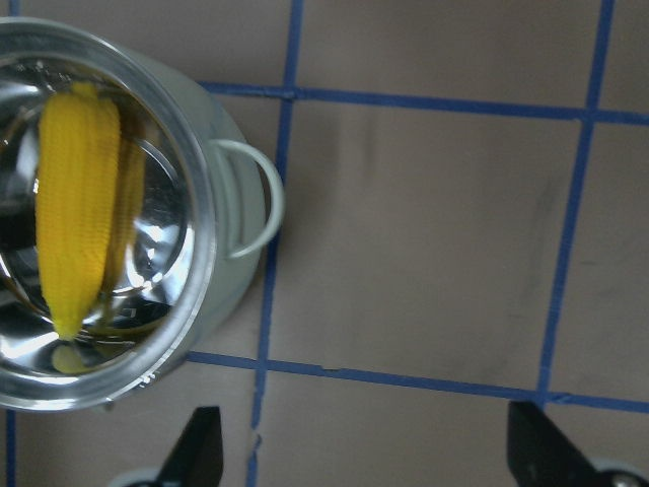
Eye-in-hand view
farthest of pixel [130, 365] and pixel [131, 417]:
pixel [131, 417]
distance between pixel [573, 152] and pixel [131, 417]:
45 cm
range pixel [130, 365] to pixel [522, 160]:
33 cm
camera-to-pixel [634, 55] distance:
36 cm
pixel [505, 353] depth estimate:
40 cm
pixel [522, 160] z distance from camera:
38 cm
pixel [573, 152] camera distance:
37 cm
